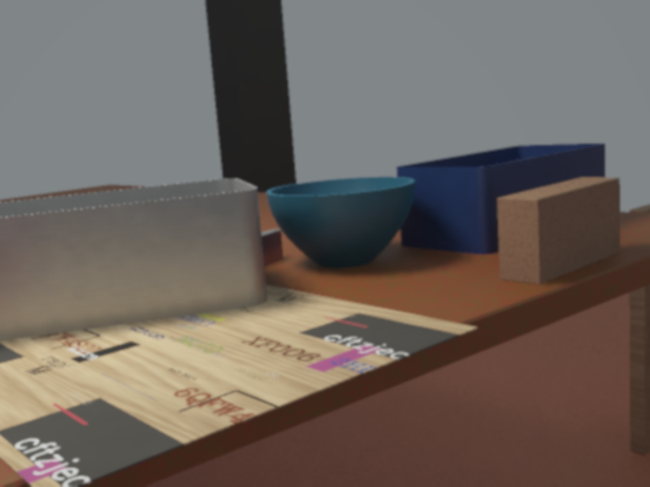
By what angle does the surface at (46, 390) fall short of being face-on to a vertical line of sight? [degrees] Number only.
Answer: 0
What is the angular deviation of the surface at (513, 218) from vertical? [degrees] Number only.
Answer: 0
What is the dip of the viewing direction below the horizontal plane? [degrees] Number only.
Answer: 10
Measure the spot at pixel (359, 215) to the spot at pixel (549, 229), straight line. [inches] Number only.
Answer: 6.8
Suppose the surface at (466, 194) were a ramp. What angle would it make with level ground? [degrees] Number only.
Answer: 90
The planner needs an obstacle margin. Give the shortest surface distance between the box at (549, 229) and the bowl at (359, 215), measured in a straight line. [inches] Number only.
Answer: 4.2
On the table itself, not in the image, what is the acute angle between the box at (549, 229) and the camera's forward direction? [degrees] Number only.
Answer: 46
